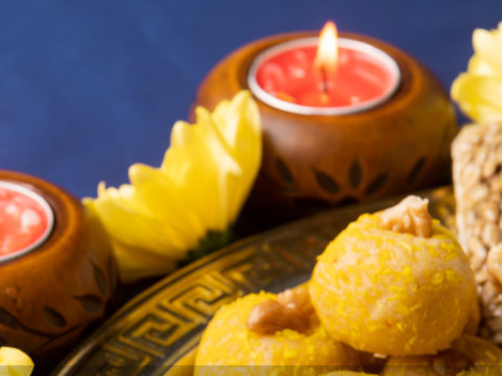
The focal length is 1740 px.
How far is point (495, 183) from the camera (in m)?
0.415
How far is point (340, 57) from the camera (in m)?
0.467
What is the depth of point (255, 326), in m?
0.376
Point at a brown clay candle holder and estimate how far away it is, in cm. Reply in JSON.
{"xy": [12, 284], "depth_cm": 39.5}
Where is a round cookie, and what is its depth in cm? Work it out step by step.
Pixel: (265, 353)
Opposite edges: (192, 374), (342, 343)
Size in the image = √((342 - 192)² + (374 - 343)²) = 153 px
True size ≈ 3.3 cm
Depth = focal length · true size / size in the image = 1740 · 3.3 / 153 = 37.5 cm
